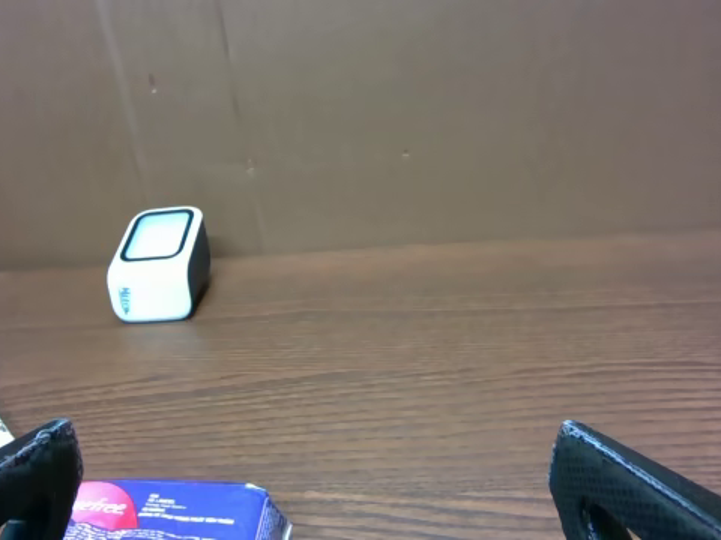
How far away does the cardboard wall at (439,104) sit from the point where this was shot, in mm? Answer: 556 mm
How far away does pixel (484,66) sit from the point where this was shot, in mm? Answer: 537 mm
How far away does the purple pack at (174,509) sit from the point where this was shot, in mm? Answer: 225 mm
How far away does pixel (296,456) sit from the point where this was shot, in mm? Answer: 325 mm
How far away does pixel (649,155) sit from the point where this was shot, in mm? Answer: 569 mm
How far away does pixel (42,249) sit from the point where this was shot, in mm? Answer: 661 mm
